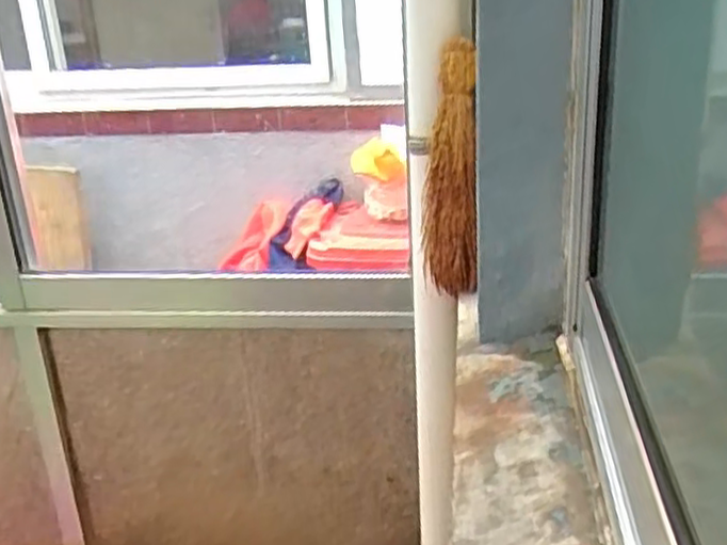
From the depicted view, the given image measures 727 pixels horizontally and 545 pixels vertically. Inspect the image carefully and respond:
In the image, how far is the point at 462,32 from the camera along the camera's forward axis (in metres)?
0.989

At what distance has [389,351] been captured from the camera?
134.0 cm

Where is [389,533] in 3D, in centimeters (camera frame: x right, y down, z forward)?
(5.1, 50.1, 148.5)

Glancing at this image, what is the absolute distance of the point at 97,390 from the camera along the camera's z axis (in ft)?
4.824

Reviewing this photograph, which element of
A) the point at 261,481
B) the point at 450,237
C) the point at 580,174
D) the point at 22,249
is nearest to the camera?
the point at 580,174

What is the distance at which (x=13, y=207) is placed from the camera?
4.377ft

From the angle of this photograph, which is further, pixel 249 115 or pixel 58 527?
pixel 249 115

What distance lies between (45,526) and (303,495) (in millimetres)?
547

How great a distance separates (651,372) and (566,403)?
0.368 ft

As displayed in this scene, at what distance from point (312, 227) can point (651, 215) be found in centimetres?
138.6

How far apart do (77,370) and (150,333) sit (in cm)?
17.8

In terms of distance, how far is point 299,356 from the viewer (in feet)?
4.467

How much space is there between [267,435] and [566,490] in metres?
0.901

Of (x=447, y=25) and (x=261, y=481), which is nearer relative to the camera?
(x=447, y=25)

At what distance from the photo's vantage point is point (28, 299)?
1.400 m

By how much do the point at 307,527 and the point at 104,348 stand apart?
1.683 feet

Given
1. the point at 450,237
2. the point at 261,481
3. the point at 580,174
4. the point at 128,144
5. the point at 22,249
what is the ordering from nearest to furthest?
the point at 580,174 < the point at 450,237 < the point at 22,249 < the point at 261,481 < the point at 128,144

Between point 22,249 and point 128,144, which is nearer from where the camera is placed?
point 22,249

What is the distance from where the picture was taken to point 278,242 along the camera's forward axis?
2125mm

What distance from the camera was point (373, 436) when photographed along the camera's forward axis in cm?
141.2

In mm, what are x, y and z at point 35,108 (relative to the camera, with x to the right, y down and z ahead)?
(-1077, -542, 2583)

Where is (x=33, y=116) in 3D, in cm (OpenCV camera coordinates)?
(-108.2, -51.3, 258.1)

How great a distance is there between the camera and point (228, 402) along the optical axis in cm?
143.2
